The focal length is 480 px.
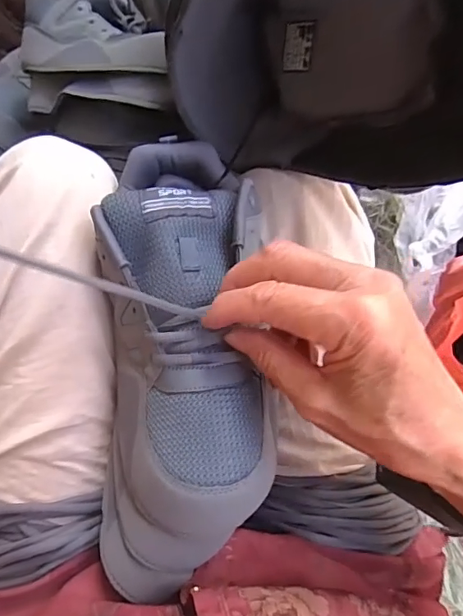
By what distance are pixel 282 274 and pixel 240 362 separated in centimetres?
6.0

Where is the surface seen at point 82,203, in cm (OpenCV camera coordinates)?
(-9.9, -6.8, 31.8)

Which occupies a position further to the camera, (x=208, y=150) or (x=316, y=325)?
(x=208, y=150)

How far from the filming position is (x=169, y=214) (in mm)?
287

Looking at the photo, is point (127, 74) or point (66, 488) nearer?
point (66, 488)

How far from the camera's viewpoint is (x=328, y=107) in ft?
1.15

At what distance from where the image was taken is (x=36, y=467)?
11.68 inches

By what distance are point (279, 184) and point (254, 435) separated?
7.20 inches

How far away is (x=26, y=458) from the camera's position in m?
0.29

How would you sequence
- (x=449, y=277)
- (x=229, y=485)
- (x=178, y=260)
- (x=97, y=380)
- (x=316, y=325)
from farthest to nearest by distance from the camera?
(x=449, y=277) > (x=97, y=380) > (x=178, y=260) > (x=229, y=485) > (x=316, y=325)

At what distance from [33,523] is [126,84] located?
0.34 meters

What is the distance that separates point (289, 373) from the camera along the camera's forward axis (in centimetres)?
24.1

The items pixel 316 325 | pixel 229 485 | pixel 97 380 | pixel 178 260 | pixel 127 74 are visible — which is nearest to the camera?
pixel 316 325

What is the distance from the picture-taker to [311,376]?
23.7cm

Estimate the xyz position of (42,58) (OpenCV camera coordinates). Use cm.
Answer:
(-16.8, -21.7, 43.4)

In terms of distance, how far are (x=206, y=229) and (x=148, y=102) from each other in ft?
0.53

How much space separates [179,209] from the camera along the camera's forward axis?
289mm

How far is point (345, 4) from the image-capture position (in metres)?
0.32

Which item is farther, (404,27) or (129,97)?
(129,97)

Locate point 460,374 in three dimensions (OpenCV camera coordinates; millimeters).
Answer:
(298, 91, 670)

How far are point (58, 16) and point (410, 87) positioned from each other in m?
0.31

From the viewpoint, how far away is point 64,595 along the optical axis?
27.2 cm

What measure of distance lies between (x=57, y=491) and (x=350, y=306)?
22.4cm
